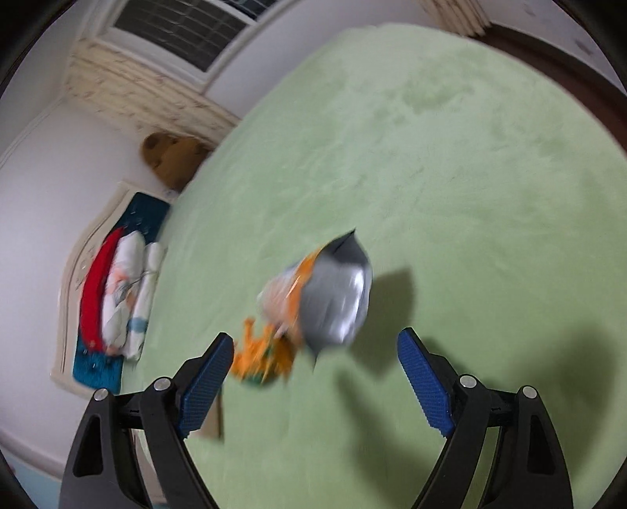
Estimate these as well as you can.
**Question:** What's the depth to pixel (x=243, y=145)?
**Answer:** Pixel (x=243, y=145) appears at a camera distance of 28.8 inches.

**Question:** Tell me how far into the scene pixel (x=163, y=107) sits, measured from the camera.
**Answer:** The range from the camera to pixel (x=163, y=107) is 56.7 inches.

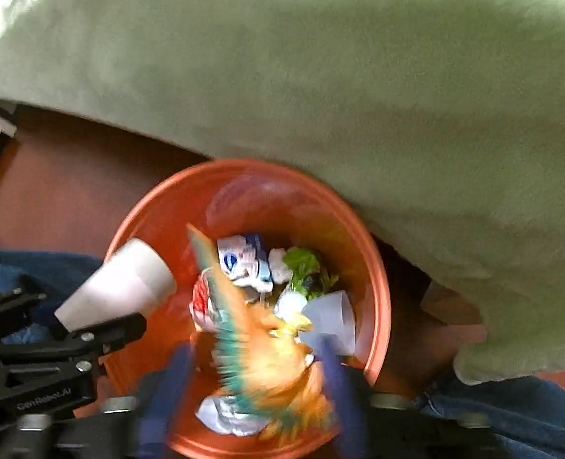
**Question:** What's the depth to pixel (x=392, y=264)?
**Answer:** Pixel (x=392, y=264) appears at a camera distance of 18.3 inches.

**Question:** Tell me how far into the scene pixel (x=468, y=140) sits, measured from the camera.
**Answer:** The range from the camera to pixel (x=468, y=140) is 3.3 inches.

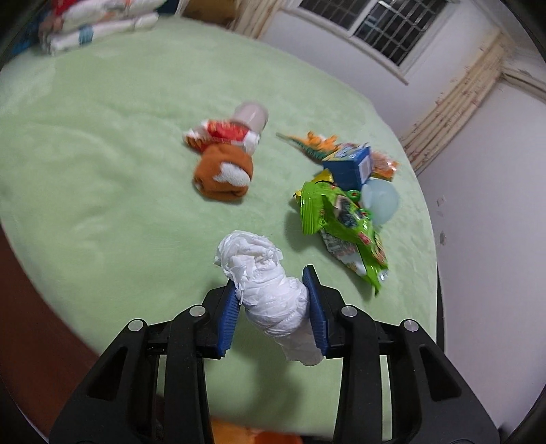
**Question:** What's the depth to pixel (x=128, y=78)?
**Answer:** Pixel (x=128, y=78) appears at a camera distance of 10.5 inches.

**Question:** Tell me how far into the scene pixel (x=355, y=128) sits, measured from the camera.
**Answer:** The range from the camera to pixel (x=355, y=128) is 22.4 inches.

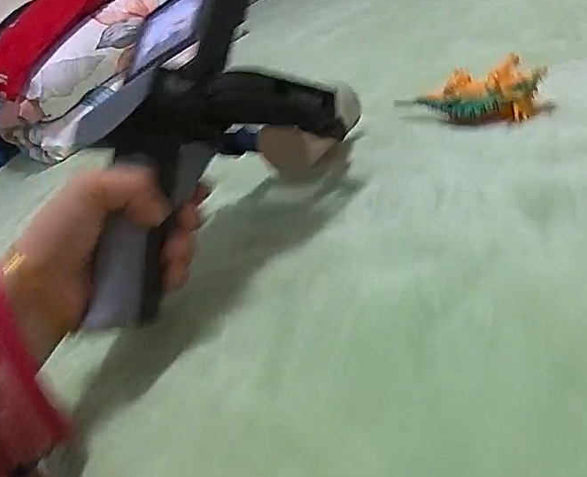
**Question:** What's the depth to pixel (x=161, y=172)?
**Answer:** Pixel (x=161, y=172) appears at a camera distance of 11.1 inches.

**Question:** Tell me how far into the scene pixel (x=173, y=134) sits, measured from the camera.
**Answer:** The range from the camera to pixel (x=173, y=134) is 11.0 inches.

